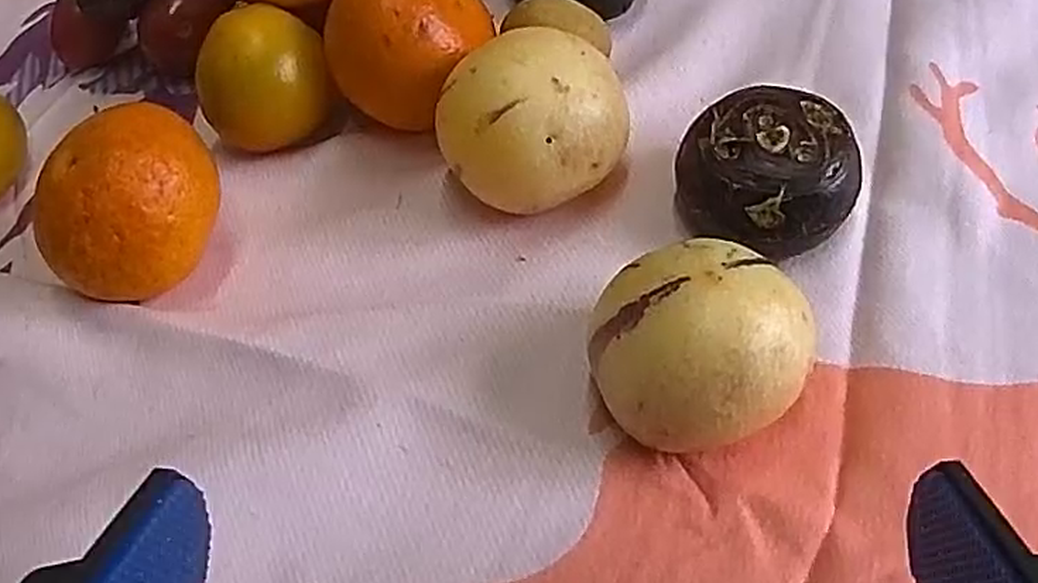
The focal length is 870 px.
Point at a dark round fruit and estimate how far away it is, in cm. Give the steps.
Position in the image: (773, 163)
Opposite edges: (683, 142), (859, 195)
Span in the image = √((859 − 683)² + (195 − 142)²) = 184 px
Real span ≈ 4.0 cm
Distance from the camera = focal length × real span / span in the image = 870 × 4.0 / 184 = 18.9 cm
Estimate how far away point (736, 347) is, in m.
0.143
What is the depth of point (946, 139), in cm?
20.6
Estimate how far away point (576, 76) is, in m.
0.186
